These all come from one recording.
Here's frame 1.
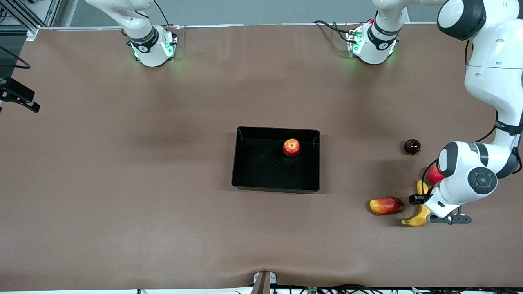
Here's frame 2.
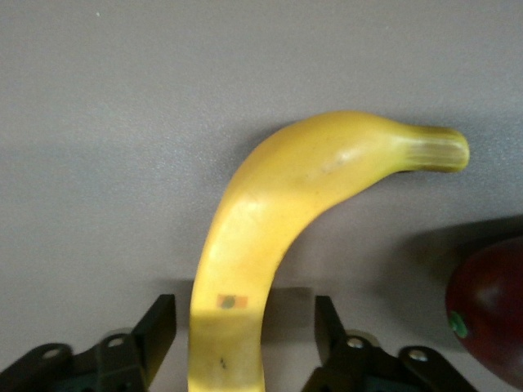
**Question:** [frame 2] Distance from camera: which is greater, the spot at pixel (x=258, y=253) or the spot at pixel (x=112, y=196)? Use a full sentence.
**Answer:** Of the spot at pixel (x=258, y=253) and the spot at pixel (x=112, y=196), the more remote from the camera is the spot at pixel (x=112, y=196).

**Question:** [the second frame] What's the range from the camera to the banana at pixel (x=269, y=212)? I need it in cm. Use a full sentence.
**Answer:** The image puts the banana at pixel (x=269, y=212) at a depth of 12.0 centimetres.

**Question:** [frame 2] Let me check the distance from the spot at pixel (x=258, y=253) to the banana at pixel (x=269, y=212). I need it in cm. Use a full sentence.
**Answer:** Measured in 3D, the distance from the spot at pixel (x=258, y=253) to the banana at pixel (x=269, y=212) is 1.6 centimetres.

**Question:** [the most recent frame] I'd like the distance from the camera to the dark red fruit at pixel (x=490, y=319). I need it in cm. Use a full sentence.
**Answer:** The dark red fruit at pixel (x=490, y=319) sits 10.9 centimetres from the camera.

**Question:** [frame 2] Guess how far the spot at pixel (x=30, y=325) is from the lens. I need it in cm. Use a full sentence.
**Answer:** The camera is separated from the spot at pixel (x=30, y=325) by 18.0 centimetres.

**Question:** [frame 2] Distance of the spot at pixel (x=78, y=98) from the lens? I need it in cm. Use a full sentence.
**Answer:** In camera coordinates, the spot at pixel (x=78, y=98) has a depth of 15.9 centimetres.

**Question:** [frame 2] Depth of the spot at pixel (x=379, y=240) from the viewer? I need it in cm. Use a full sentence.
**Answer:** In camera coordinates, the spot at pixel (x=379, y=240) has a depth of 15.1 centimetres.

